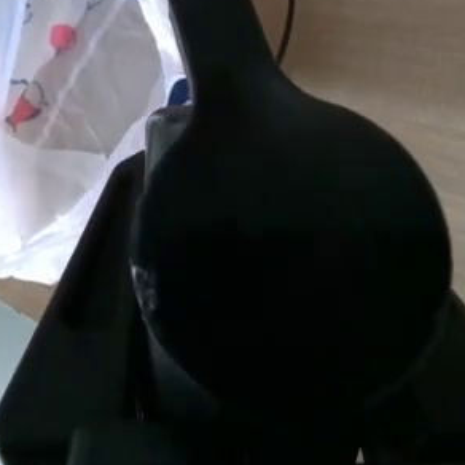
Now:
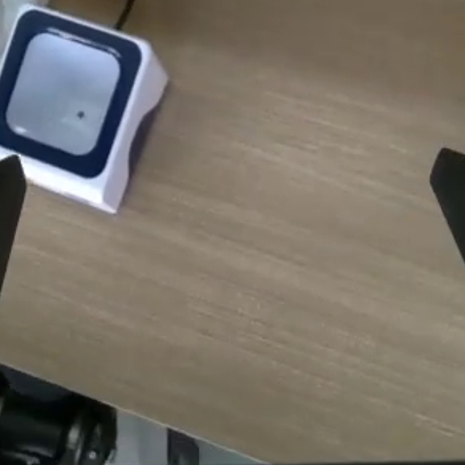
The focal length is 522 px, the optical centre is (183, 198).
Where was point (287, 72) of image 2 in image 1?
[456, 110]
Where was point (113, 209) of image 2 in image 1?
hidden
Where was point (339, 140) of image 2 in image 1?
out of view
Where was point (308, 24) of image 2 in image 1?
out of view
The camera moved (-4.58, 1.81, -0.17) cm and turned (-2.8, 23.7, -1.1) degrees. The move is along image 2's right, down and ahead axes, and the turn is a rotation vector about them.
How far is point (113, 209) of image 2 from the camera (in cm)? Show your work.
Same point in image 1: hidden, so can't triangulate
Depth by eye ≈ 36.0 cm
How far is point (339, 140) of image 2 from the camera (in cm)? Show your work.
Same point in image 1: out of view, so can't triangulate
Depth by eye ≈ 36.5 cm
